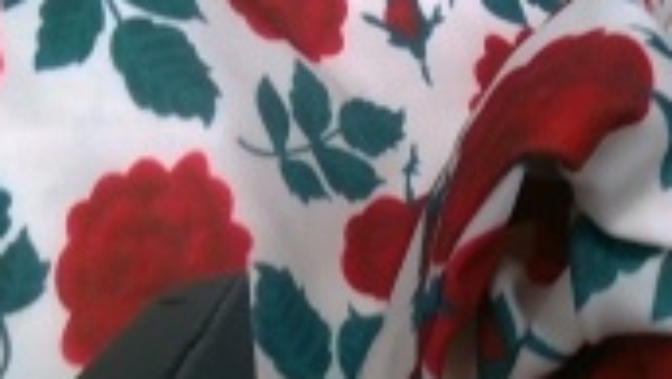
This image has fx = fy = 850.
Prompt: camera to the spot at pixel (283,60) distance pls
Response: 16.8 cm.

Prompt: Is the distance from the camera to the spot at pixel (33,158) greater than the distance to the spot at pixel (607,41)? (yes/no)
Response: Yes.

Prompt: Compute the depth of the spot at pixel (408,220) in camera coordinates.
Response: 16.3 cm.

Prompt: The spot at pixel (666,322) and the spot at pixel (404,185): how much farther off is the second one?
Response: 7.6 cm.

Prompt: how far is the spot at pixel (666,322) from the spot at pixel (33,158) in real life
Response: 10.8 cm.

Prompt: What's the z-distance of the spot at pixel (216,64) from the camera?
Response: 15.8 cm.

